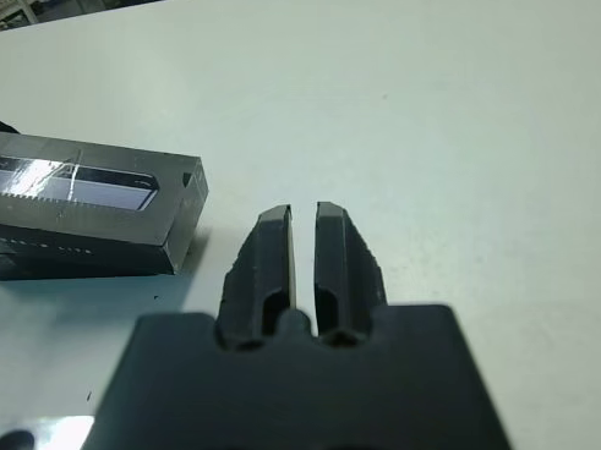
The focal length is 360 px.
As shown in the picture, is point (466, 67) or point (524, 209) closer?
point (524, 209)

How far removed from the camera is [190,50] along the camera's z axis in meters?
0.43

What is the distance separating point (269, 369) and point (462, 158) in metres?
0.20

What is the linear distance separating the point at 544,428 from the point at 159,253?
0.527 ft

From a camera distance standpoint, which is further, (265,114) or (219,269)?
(265,114)

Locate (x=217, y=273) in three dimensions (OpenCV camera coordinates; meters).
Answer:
(-0.042, 0.025, 0.185)

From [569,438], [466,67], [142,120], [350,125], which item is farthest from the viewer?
[142,120]

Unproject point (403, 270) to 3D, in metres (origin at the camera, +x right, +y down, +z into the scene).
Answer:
(0.048, 0.021, 0.167)

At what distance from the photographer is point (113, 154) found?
17.3 centimetres

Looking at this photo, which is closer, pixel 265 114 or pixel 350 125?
pixel 350 125

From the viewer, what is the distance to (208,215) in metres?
0.22

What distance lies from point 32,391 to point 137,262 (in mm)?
69

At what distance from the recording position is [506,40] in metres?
0.31

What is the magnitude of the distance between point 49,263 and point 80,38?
1.700 ft

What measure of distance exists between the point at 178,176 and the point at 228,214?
2.08 inches

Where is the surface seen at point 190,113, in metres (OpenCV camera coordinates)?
(-0.096, -0.097, 0.317)

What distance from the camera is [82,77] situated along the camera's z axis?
43.1 cm

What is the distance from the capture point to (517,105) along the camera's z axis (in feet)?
0.79

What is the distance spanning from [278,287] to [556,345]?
0.12 m

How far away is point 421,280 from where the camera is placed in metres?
0.16

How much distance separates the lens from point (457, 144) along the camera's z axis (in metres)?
0.22

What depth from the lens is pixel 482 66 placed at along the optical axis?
0.936 feet

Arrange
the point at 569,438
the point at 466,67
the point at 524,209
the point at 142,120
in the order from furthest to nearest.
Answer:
the point at 142,120 → the point at 466,67 → the point at 524,209 → the point at 569,438
